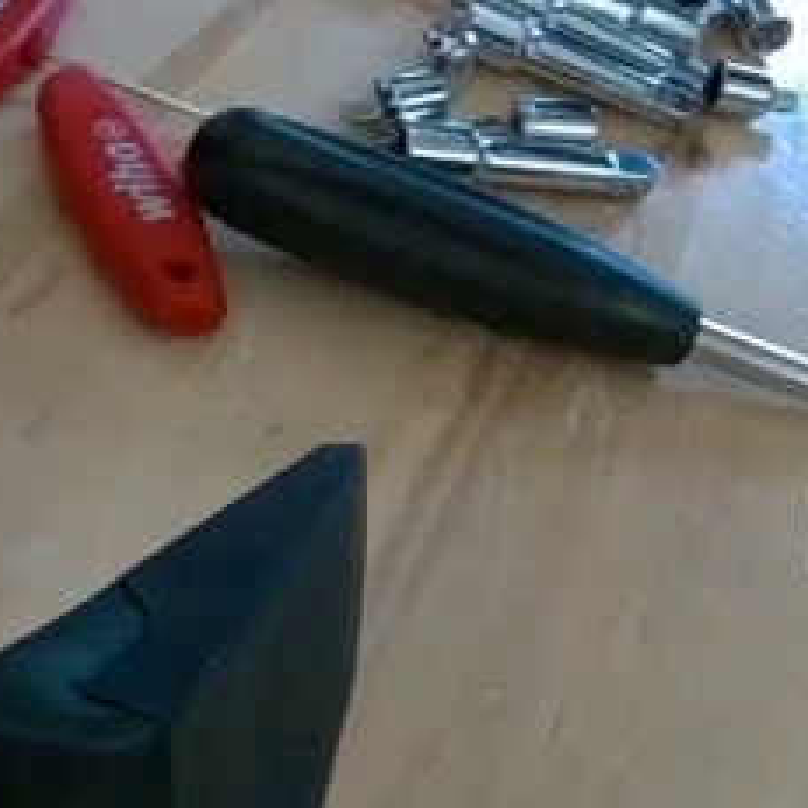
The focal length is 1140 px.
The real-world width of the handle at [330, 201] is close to 1 in.
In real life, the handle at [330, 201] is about 5 in long.
